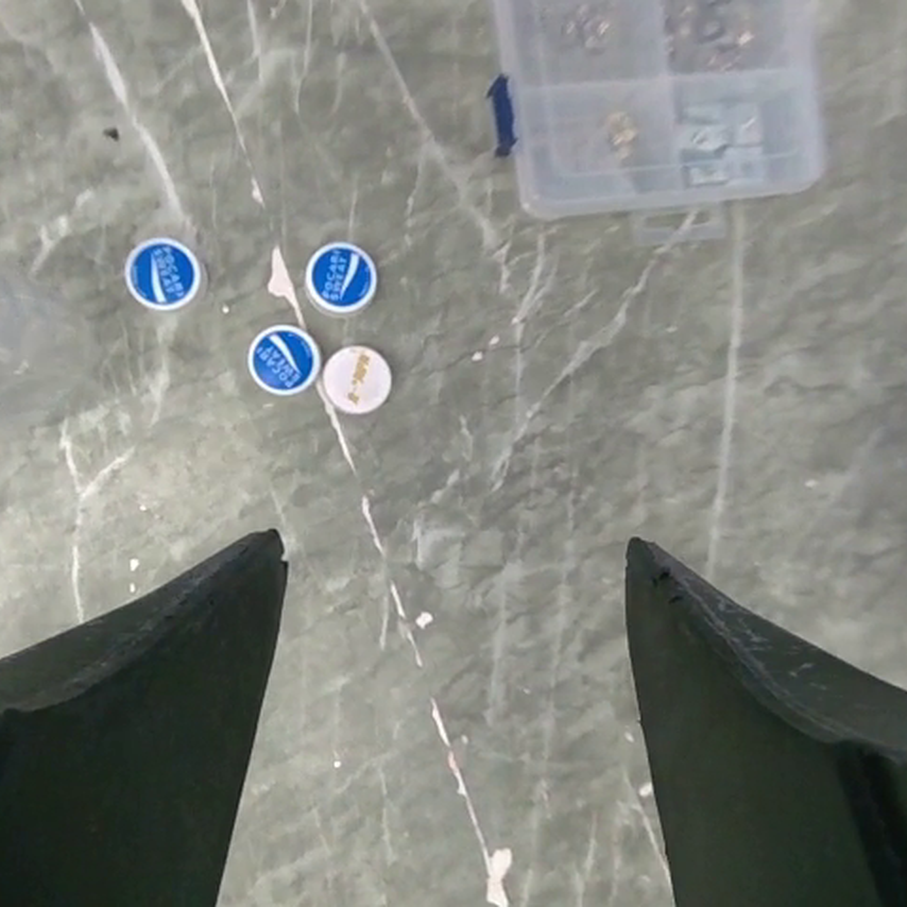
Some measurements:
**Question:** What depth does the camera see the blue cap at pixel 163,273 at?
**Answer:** about 0.328 meters

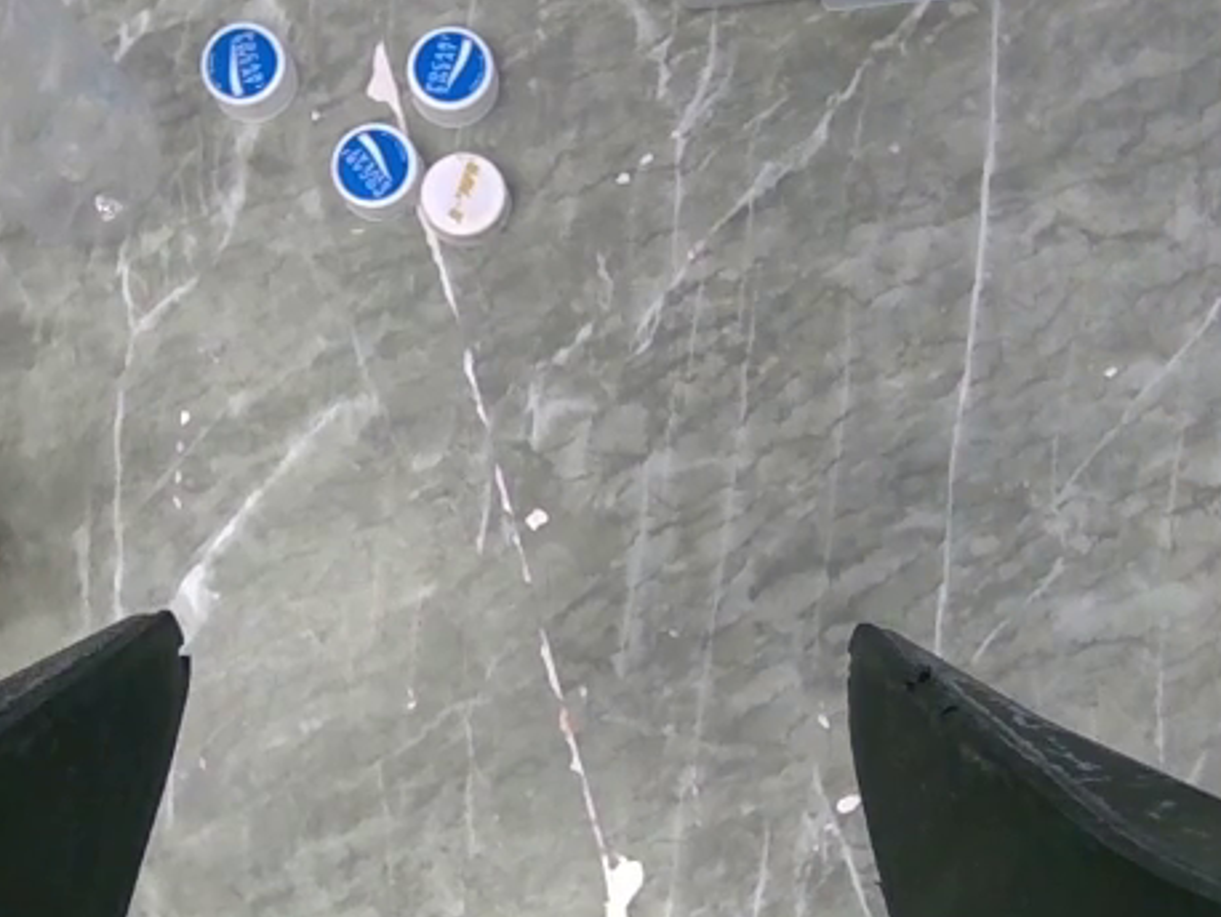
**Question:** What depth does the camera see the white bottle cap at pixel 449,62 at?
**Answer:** about 0.390 meters

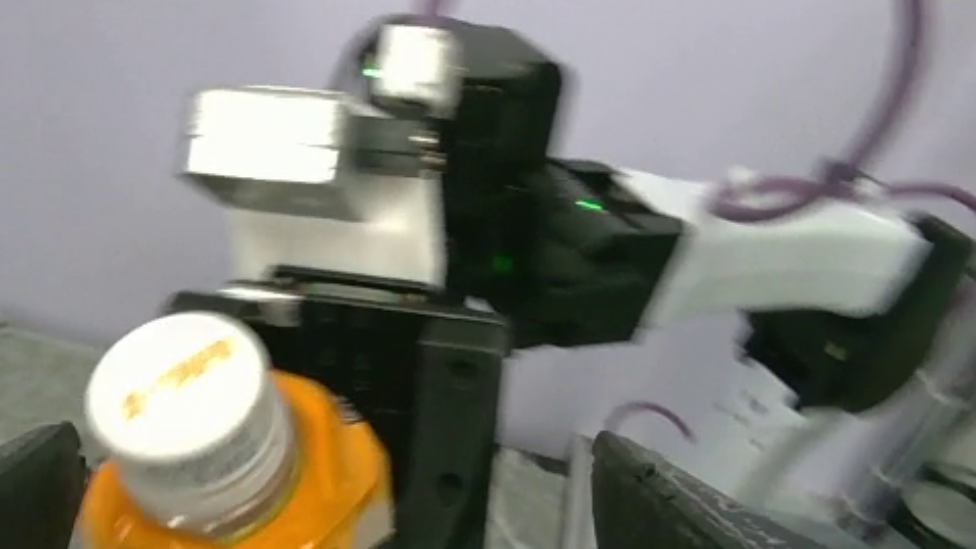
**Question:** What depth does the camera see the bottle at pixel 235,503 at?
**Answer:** about 0.149 meters

